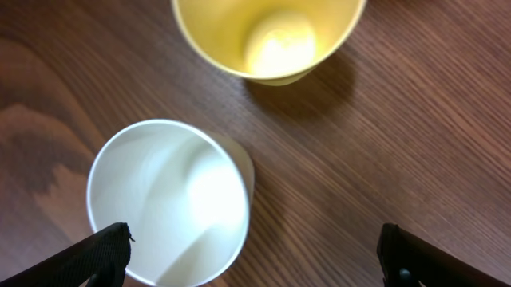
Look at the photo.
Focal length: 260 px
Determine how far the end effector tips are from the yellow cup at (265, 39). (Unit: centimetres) About 14.2 cm.
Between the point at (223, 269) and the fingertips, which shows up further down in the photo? The point at (223, 269).
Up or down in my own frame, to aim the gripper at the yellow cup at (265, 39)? Up.
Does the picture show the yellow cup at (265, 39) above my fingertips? Yes.
